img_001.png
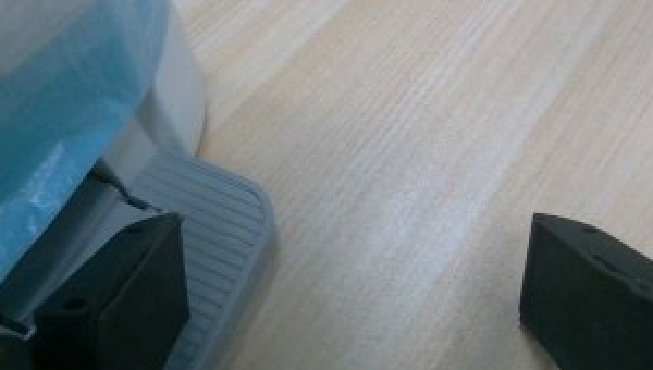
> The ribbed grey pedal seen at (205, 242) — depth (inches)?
5 inches.
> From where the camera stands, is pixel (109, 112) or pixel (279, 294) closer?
Pixel (109, 112).
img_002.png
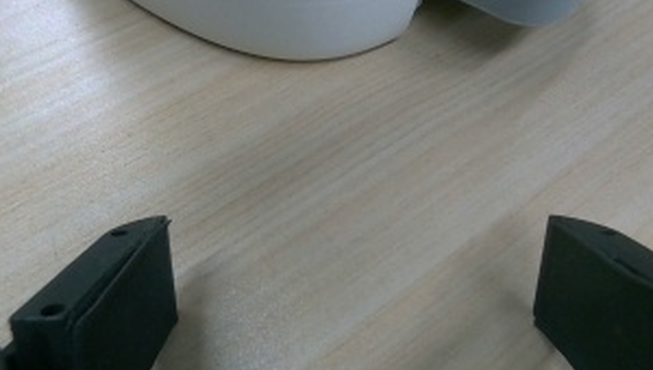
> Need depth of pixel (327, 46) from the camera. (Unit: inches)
5 inches.
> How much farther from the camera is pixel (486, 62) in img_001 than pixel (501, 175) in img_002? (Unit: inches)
1 inch.
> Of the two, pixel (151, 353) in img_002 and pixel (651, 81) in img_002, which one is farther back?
Pixel (651, 81) in img_002.
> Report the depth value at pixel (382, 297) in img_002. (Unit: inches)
4 inches.
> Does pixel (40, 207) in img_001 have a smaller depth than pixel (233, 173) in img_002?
Yep.
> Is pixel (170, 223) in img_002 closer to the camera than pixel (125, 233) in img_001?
Nope.
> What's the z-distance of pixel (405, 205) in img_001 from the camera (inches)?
5 inches.
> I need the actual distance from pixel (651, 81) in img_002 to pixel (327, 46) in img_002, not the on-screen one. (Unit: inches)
4 inches.
